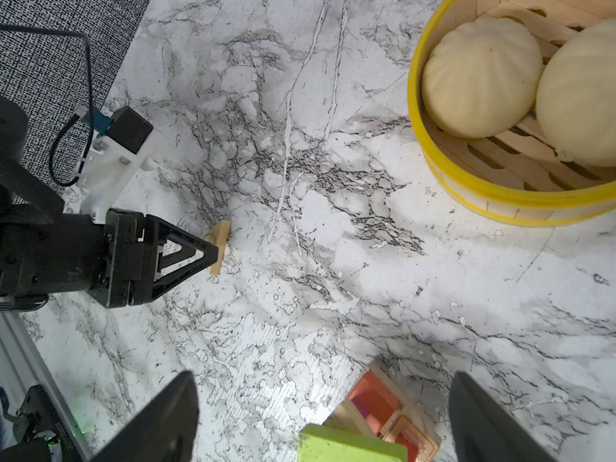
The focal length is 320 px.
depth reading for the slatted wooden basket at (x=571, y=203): 162 mm.
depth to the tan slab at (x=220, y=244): 353 mm.
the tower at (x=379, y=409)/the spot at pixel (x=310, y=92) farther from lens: The spot at pixel (x=310, y=92).
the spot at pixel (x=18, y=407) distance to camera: 481 mm.
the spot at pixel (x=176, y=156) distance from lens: 418 mm.
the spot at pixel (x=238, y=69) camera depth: 387 mm.
